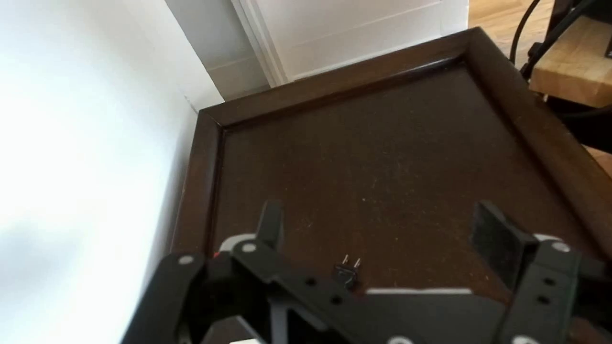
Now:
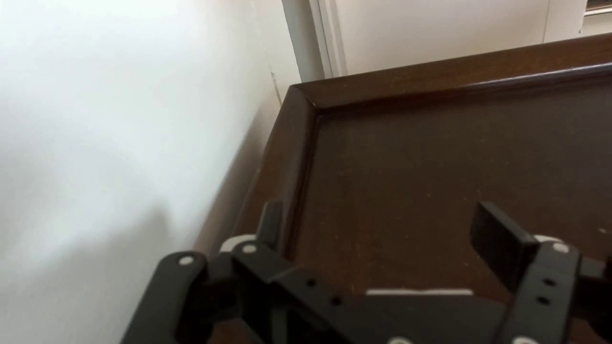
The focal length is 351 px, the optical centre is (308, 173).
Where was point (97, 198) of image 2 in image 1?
[96, 241]
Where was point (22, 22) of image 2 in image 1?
[38, 176]
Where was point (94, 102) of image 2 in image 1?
[79, 194]
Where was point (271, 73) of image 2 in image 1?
[185, 96]
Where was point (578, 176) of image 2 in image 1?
[364, 164]
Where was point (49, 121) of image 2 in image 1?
[64, 216]
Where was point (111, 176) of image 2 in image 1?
[99, 227]
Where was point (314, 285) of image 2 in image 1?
on the gripper
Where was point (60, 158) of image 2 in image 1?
[74, 230]
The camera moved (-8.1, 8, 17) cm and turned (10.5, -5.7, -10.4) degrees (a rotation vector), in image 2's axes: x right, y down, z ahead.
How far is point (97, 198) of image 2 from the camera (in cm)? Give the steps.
Match in image 1: (96, 241)
Lens distortion: small
Without the rotation = (96, 241) rotated by (-10.5, 5.7, 10.4) degrees = (119, 268)
Parallax in y = 268 − 198 = 70 px
Pixels from centre = 268 − 173 = 95 px
Depth = (focal length × move down − pixels from centre × move ahead) ÷ parallax = (351 × 8 − 95 × 17) ÷ 70 = (2808 − 1615) ÷ 70 = 1193 ÷ 70 = 17.0 cm
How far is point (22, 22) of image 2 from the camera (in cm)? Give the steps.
Match in image 1: (38, 176)
Lens distortion: small
Without the rotation = (38, 176) rotated by (-10.5, 5.7, 10.4) degrees = (86, 195)
Parallax in y = 195 − 22 = 173 px
Pixels from centre = 195 − 173 = 22 px
Depth = (focal length × move down − pixels from centre × move ahead) ÷ parallax = (351 × 8 − 22 × 17) ÷ 173 = (2808 − 374) ÷ 173 = 2434 ÷ 173 = 14.1 cm
